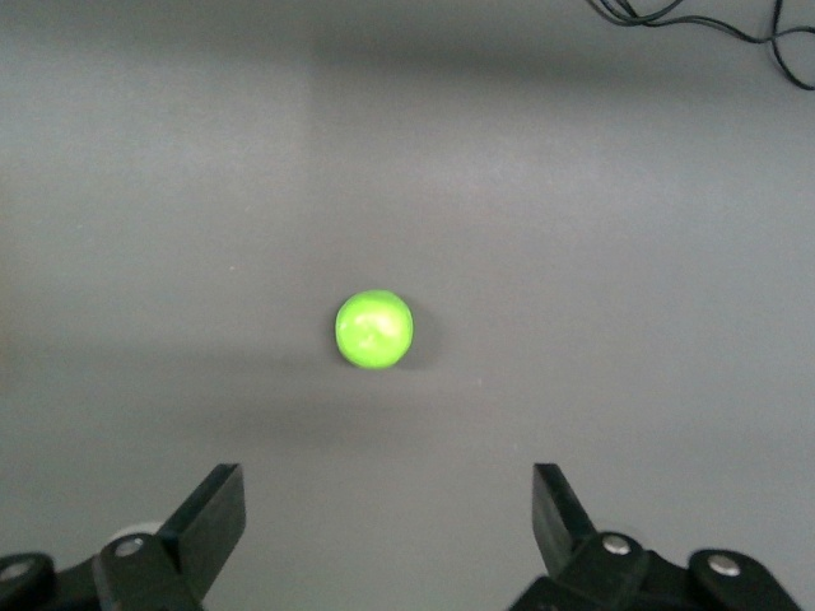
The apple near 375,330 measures 76 millimeters across.
